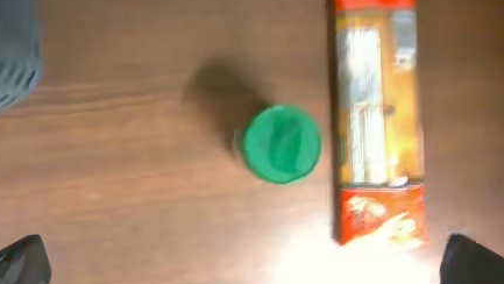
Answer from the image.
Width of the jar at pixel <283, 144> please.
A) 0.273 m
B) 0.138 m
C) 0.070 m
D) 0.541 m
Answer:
C
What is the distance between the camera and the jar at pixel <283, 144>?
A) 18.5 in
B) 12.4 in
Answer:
B
